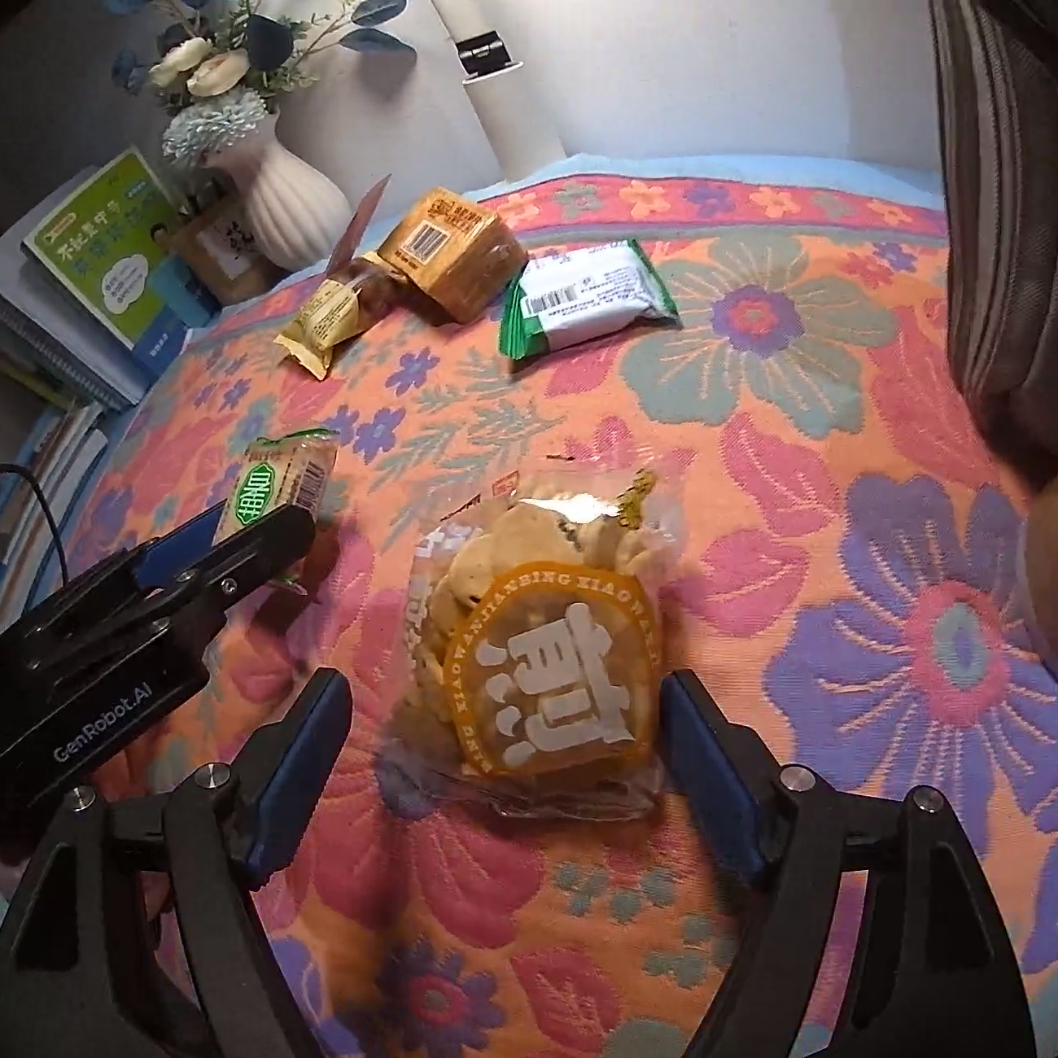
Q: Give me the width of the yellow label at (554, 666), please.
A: 47mm
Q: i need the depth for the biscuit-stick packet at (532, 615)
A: 102mm
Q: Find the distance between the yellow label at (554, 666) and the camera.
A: 99mm
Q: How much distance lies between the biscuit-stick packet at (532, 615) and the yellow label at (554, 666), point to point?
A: 12mm
